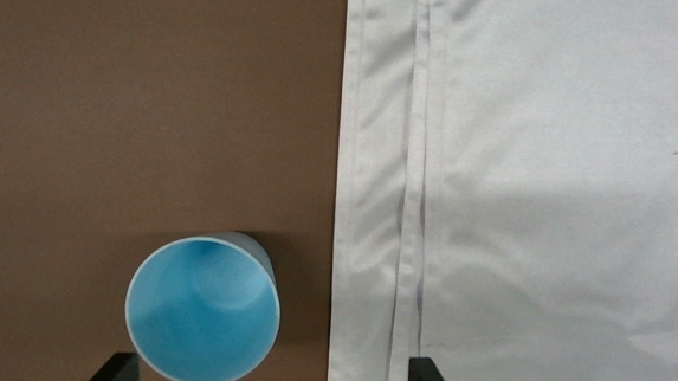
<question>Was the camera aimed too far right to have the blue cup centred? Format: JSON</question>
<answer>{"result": "yes"}</answer>
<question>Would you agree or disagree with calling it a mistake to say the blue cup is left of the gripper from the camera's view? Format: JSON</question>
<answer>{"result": "disagree"}</answer>
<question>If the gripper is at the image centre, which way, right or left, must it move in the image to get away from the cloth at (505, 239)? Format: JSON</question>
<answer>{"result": "left"}</answer>
